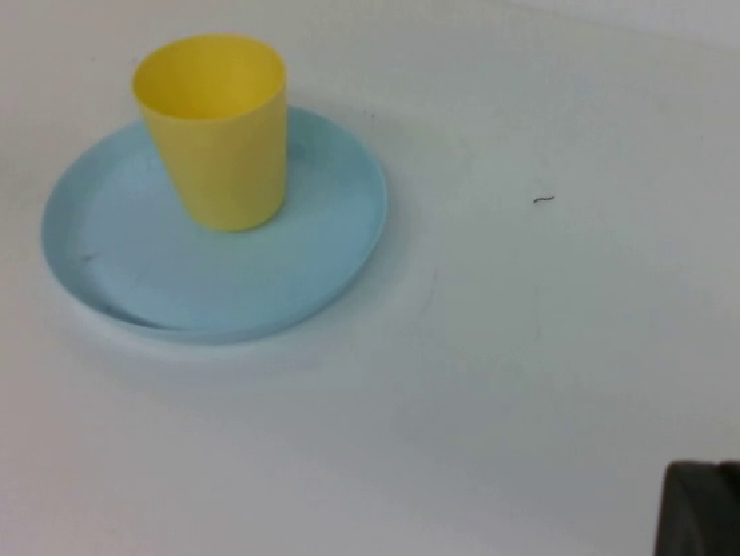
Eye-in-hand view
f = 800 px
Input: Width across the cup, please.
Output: I'd estimate 6.9 cm.
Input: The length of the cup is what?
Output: I'd say 10.1 cm.
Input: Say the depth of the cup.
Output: The cup sits about 38.7 cm away.
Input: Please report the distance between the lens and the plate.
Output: 44.0 cm or so.
